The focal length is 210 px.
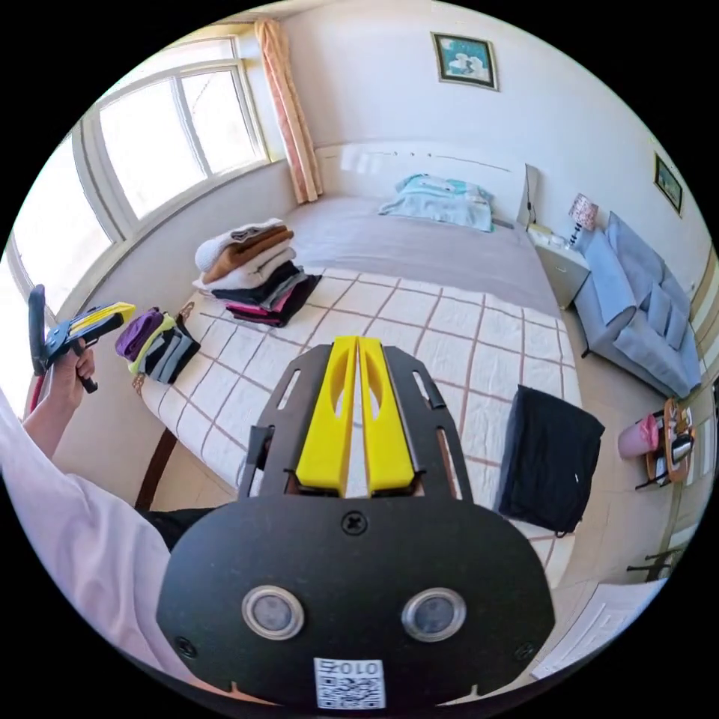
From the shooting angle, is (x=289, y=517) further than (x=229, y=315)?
No

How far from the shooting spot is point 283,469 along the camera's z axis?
0.200 feet

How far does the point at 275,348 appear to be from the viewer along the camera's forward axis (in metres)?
0.793

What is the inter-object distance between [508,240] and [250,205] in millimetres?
2033

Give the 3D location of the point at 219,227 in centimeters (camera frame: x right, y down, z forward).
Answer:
(-105.6, -104.4, 113.5)

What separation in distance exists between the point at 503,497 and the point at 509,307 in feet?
2.487

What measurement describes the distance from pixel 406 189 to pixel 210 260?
63.88 inches

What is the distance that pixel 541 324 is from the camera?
2.304 feet

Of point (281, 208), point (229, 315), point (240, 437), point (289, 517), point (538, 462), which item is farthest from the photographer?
point (281, 208)

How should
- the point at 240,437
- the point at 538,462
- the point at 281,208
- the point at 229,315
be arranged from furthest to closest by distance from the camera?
the point at 281,208 → the point at 229,315 → the point at 240,437 → the point at 538,462

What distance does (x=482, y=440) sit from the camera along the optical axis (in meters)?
0.522

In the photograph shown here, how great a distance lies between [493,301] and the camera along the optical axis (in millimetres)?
792

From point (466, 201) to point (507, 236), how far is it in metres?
0.412

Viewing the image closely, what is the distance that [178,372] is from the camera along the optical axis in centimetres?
79.1

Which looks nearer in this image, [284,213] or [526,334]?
[526,334]

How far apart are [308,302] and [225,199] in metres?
1.248

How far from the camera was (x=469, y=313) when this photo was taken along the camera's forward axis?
2.542 feet

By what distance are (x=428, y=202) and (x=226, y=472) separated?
2.023 meters

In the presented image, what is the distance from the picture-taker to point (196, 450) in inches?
24.38

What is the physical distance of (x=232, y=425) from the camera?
639mm

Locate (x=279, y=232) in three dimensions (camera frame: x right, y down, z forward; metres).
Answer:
(-0.323, -0.537, 0.696)

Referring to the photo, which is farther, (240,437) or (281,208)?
(281,208)

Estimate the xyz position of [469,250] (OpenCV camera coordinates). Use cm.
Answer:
(64.0, -69.5, 103.3)
